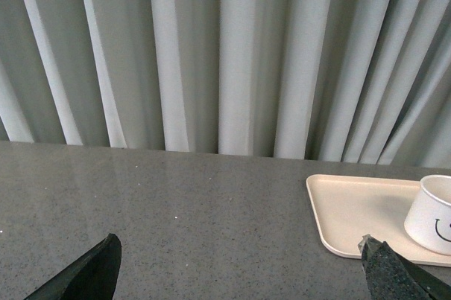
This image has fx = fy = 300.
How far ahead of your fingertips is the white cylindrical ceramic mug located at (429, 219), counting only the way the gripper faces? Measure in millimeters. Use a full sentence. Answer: The approach-axis offset between the TCP and the white cylindrical ceramic mug located at (429, 219) is 253mm.
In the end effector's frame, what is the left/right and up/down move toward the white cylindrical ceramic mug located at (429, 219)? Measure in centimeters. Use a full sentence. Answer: The sideways and vertical offset from the gripper's axis to the white cylindrical ceramic mug located at (429, 219) is 29.4cm to the right and 17.9cm down.
